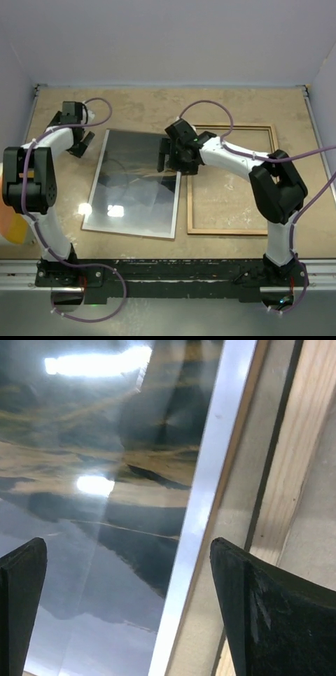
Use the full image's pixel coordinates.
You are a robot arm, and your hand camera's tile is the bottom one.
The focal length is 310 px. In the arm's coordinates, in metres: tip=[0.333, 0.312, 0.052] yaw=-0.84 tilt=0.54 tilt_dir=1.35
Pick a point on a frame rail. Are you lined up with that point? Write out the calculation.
Frame rail: pixel (299, 466)
Spot straight below the gripper: (149, 511)
Offset right in the picture ≈ 0.073 m
Offset up in the picture ≈ 0.035 m
Picture right, in the arm's axes = (cos(yaw), sin(yaw)) = (cos(-0.84), sin(-0.84)) = (0.667, -0.745)
Picture up, in the arm's axes = (-sin(yaw), cos(yaw)) = (0.745, 0.667)
Move = offset right * picture right + offset up * picture up = 0.073 * (0.667, -0.745) + 0.035 * (0.745, 0.667) = (0.075, -0.031) m
Goal = tip + move = (0.333, 0.312) + (0.075, -0.031) = (0.408, 0.281) m
Length of the move = sqrt(0.075^2 + (-0.031)^2) = 0.081 m
Lined up (within 0.02 m)? 0.081 >= 0.02, so no
